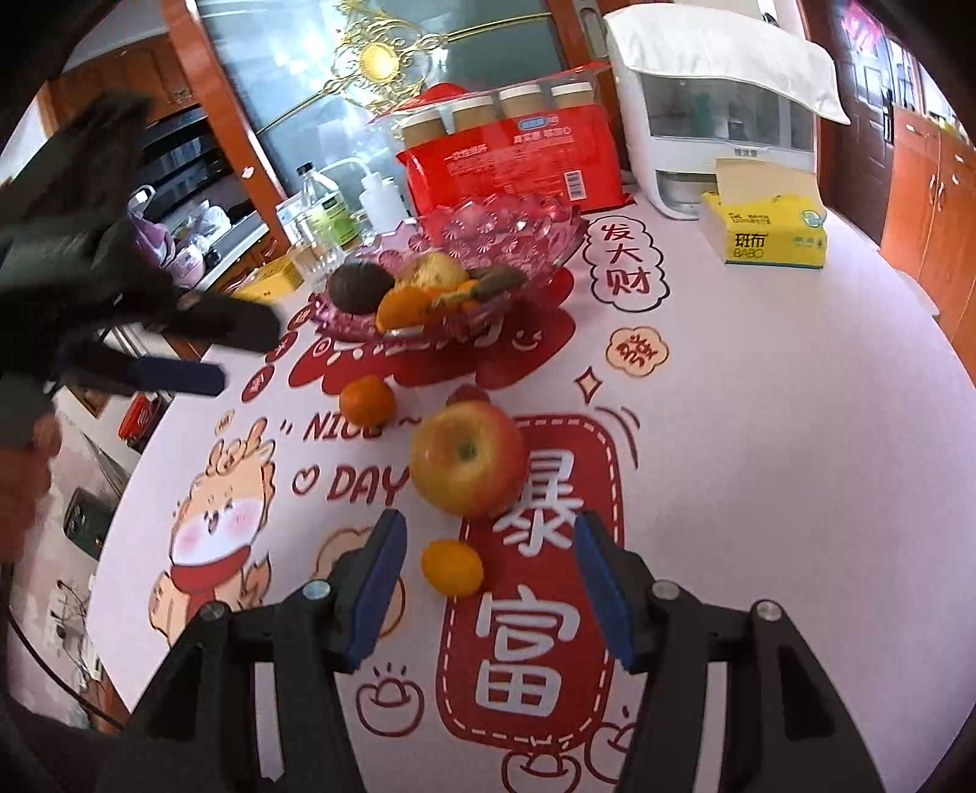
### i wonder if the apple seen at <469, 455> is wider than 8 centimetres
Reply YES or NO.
NO

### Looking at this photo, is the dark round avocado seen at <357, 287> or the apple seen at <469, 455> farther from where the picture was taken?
The dark round avocado

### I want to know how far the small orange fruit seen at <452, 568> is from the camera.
Approx. 179 millimetres

